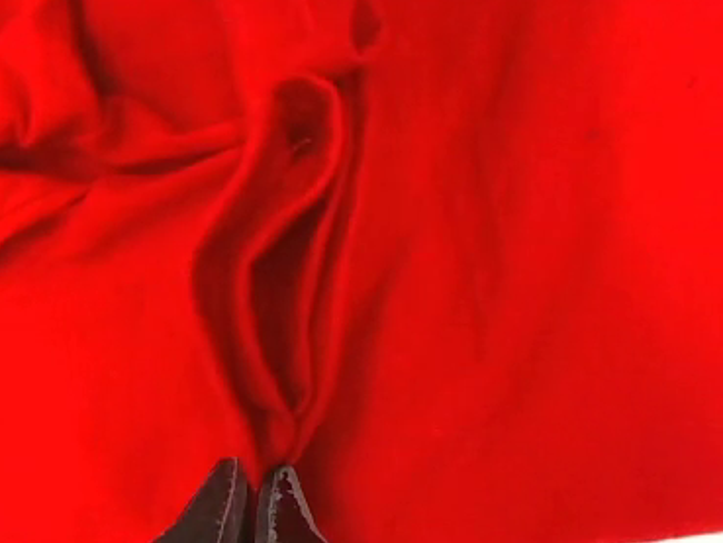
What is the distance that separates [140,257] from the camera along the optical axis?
0.200 metres

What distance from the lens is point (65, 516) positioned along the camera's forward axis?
0.633 feet

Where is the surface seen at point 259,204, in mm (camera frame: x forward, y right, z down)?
(197, -26, -17)

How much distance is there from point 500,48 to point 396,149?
3.6 cm

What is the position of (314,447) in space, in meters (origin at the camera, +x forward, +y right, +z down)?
(0.190, -0.012, 0.045)

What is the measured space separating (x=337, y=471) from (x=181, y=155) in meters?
0.090

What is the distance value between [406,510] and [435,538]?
0.033ft

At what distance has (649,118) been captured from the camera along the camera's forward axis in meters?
0.195

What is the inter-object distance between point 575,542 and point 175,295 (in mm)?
119

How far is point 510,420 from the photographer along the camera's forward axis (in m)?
0.189

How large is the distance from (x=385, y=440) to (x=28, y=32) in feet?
0.461

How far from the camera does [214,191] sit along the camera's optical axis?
0.199 m

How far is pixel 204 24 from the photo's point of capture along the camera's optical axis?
207 mm

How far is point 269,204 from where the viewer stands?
19.7cm

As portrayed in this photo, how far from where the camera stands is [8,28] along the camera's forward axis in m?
0.203

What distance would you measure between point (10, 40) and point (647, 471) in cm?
19.7

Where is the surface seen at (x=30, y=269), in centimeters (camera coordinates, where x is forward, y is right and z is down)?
(20.0, -8.9, -0.1)

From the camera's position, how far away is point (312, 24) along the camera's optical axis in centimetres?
19.6
